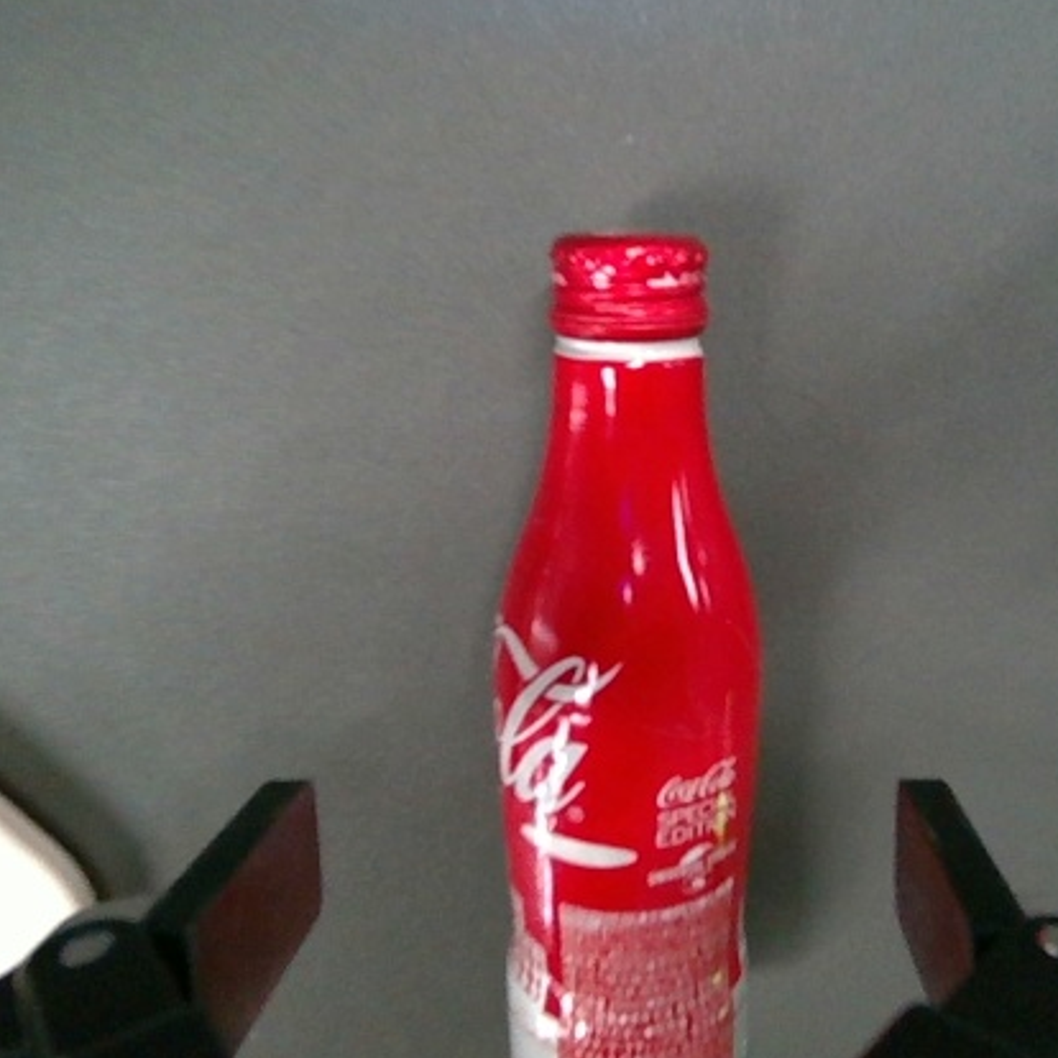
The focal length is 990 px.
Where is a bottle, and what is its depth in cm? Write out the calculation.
Position in the image: (627, 637)
Edge pixels: (494, 654), (757, 654)
Size in the image = 757 - 494 = 263 px
Actual size: about 4.7 cm
Depth = focal length * actual size / size in the image = 990 * 4.7 / 263 = 17.7 cm
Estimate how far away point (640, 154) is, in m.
0.191
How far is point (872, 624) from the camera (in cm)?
21.6
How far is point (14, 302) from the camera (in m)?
0.190
